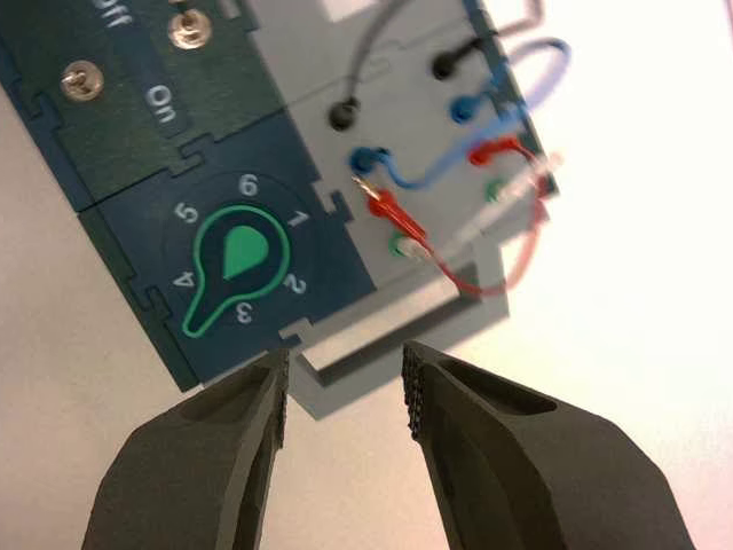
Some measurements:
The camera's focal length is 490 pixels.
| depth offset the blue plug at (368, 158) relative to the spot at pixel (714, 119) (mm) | -125 |
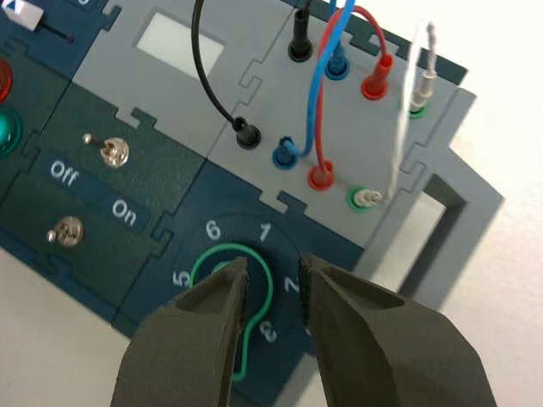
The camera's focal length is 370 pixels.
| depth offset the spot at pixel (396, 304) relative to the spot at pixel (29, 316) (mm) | -177 |
